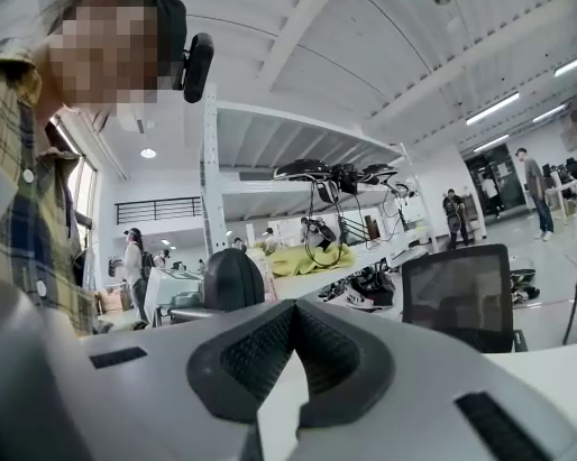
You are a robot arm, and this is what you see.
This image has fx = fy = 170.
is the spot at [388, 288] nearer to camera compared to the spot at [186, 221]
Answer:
yes
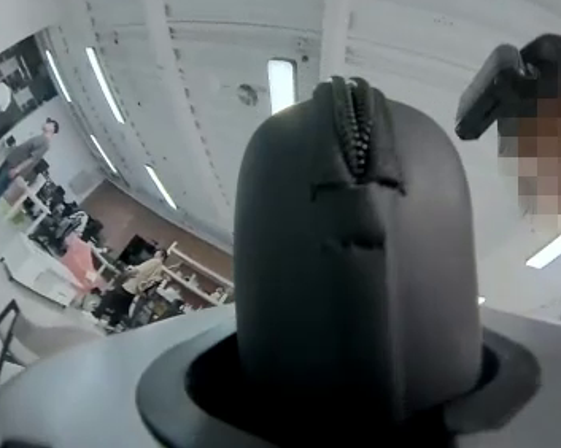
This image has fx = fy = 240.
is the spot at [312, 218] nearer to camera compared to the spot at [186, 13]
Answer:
yes
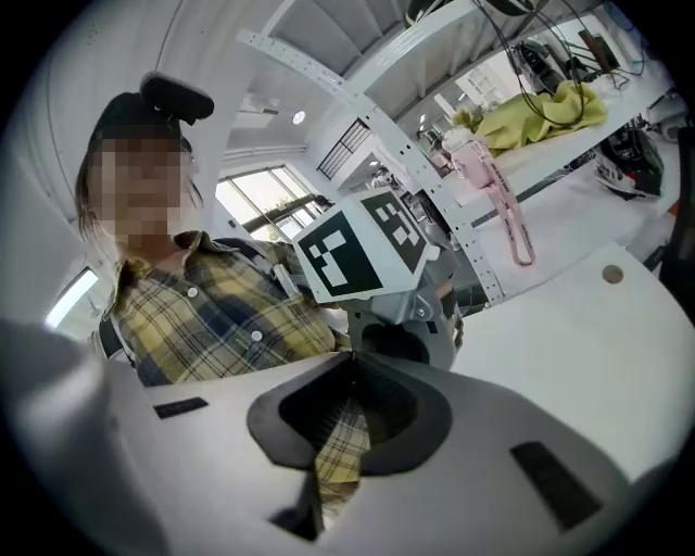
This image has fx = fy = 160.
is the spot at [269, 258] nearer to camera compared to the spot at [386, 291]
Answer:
no
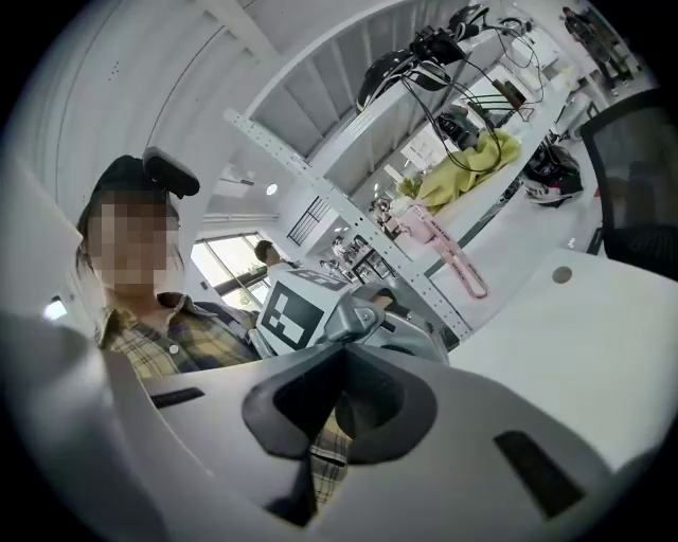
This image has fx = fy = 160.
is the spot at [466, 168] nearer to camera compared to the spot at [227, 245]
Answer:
yes
